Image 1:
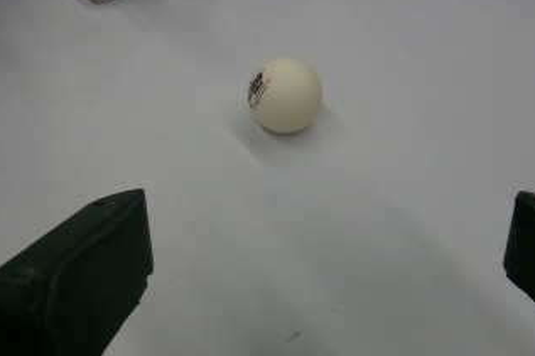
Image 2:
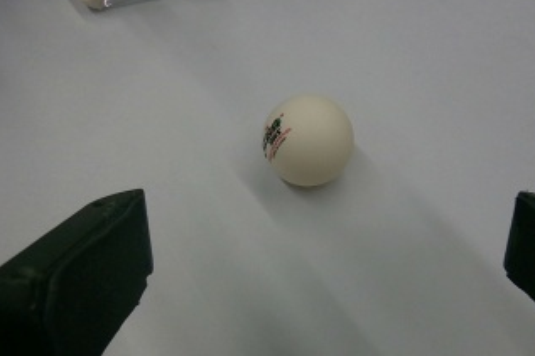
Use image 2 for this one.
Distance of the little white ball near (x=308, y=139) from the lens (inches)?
5.6 inches
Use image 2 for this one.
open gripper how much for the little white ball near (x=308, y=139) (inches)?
1.5 inches
